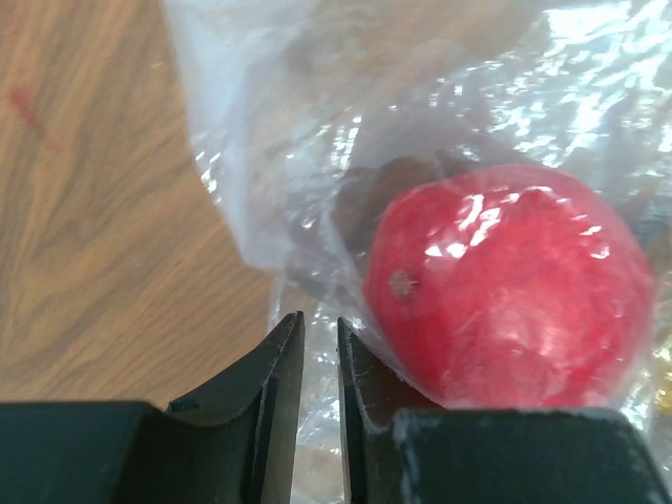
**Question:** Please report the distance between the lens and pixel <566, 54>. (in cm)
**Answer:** ~12.3 centimeters

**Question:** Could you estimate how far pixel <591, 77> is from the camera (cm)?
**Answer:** ~12.4 centimeters

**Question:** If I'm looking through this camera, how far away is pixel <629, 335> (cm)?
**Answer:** ~10.5 centimeters

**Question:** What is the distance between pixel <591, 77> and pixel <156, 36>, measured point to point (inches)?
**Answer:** ~5.6 inches

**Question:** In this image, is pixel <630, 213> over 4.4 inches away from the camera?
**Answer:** Yes

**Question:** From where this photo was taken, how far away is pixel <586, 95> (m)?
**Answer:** ~0.126 meters

